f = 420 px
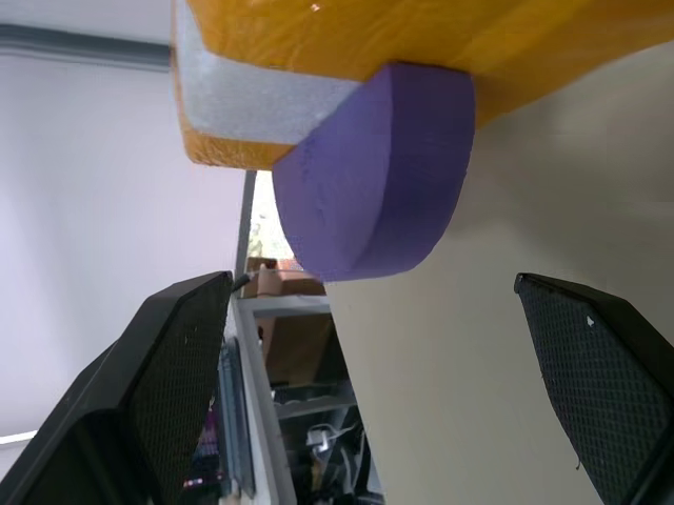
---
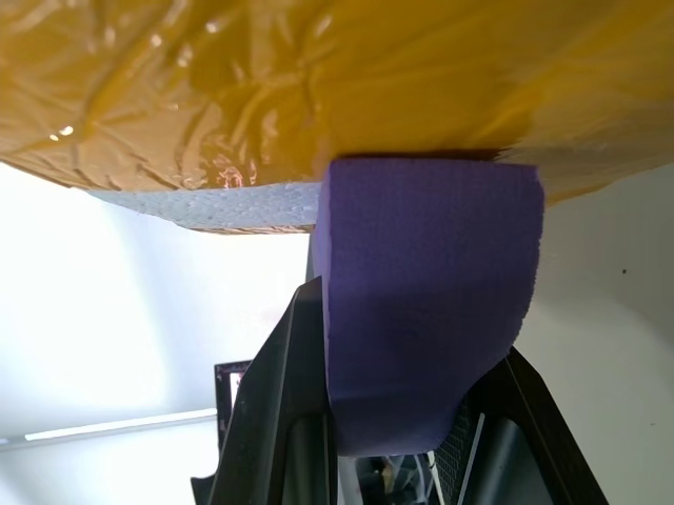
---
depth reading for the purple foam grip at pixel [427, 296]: 6 cm
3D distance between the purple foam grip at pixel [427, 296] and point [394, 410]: 2 cm
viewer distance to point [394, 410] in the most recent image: 7 cm
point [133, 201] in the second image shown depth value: 8 cm
